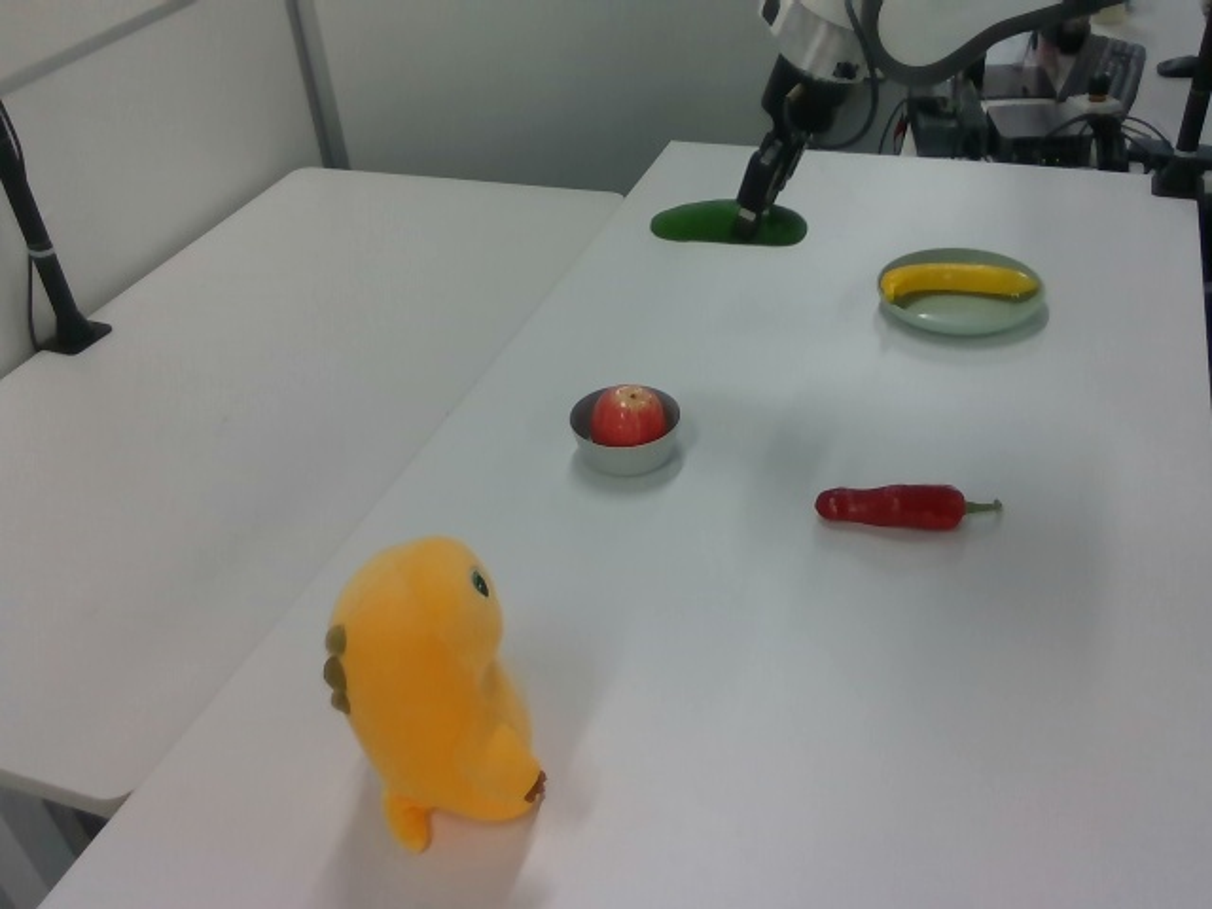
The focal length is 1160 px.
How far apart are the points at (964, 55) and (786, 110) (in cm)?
20.3
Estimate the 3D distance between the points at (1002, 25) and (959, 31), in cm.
3.2
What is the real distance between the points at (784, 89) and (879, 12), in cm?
16.4
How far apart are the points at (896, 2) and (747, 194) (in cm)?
25.8
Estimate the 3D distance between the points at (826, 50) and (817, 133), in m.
0.083
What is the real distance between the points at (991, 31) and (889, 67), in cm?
8.2
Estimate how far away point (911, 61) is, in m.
0.900
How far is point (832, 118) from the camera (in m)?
1.070
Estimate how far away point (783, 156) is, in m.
1.084
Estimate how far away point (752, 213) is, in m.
1.129
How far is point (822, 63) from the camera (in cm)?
101.9
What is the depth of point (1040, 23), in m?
0.862
